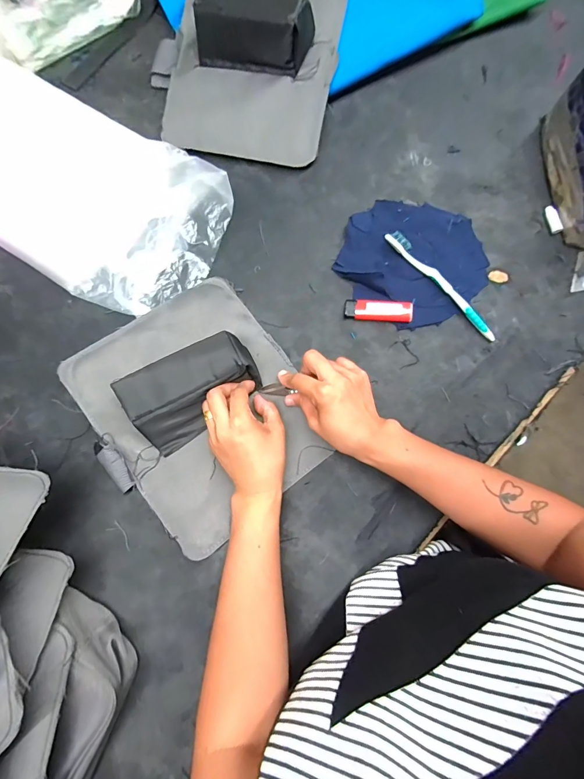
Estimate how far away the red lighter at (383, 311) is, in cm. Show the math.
Edges: (343, 308), (413, 313)
Real size across the line of sight ≈ 8.6 cm
Size in the image = √((413 - 343)² + (313 - 308)²) = 70 px
Focal length ≈ 360 px
Distance = focal length · real size / size in the image = 360 · 8.6 / 70 = 44.2 cm
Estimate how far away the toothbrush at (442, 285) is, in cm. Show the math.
Edges: (387, 233), (495, 338)
Real size across the line of sight ≈ 18.2 cm
Size in the image = √((495 - 387)² + (338 - 233)²) = 151 px
Distance = focal length · real size / size in the image = 360 · 18.2 / 151 = 43.4 cm
